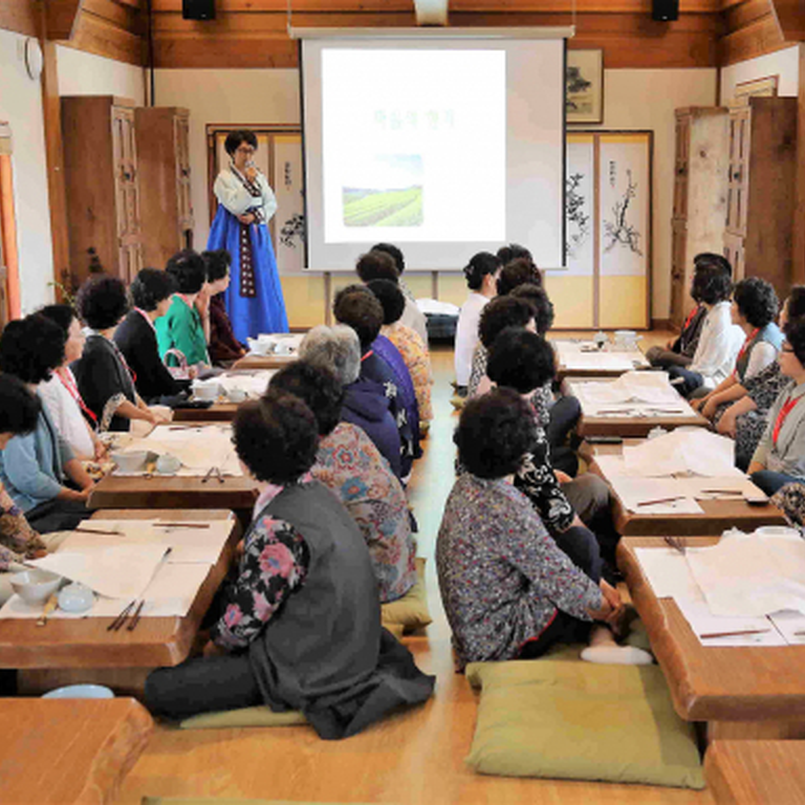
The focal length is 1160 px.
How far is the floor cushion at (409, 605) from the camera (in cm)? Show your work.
Opposite edges: (416, 558), (422, 630)
Real size ≈ 21.8 cm
Size in the image = √((422 − 416)² + (630 − 558)²) = 72 px
Depth = focal length × real size / size in the image = 1160 × 21.8 / 72 = 351.2 cm
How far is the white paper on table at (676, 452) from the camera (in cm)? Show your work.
Opposite edges: (623, 452), (734, 452)
Real size ≈ 34.1 cm
Size in the image = 734 − 623 = 111 px
Depth = focal length × real size / size in the image = 1160 × 34.1 / 111 = 356.4 cm
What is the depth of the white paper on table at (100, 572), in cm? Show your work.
Opposite edges: (32, 564), (161, 564)
Real size ≈ 29.8 cm
Size in the image = 161 − 32 = 129 px
Depth = focal length × real size / size in the image = 1160 × 29.8 / 129 = 268.0 cm
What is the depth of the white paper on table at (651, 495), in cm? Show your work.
Opposite edges: (615, 495), (695, 495)
Real size ≈ 22.5 cm
Size in the image = 695 − 615 = 80 px
Depth = focal length × real size / size in the image = 1160 × 22.5 / 80 = 326.2 cm
